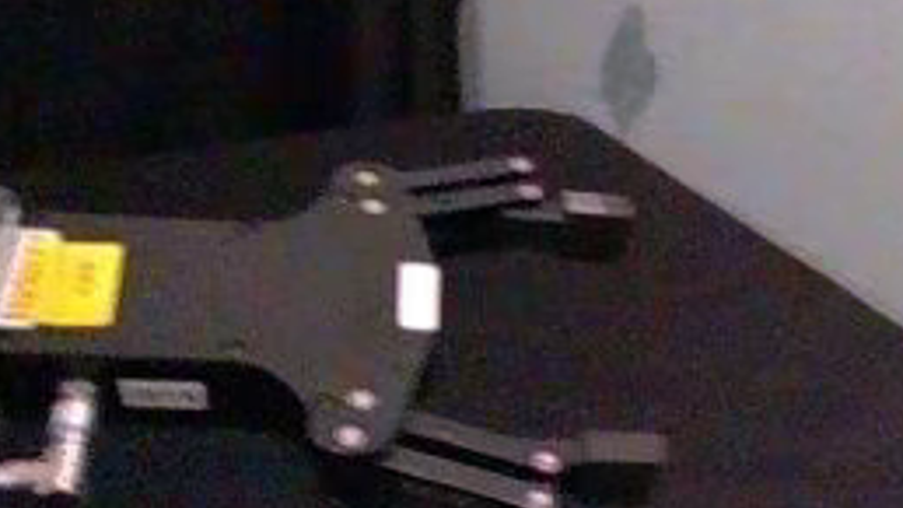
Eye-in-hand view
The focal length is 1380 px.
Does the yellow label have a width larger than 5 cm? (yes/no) No.
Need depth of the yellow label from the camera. 30.3 cm.
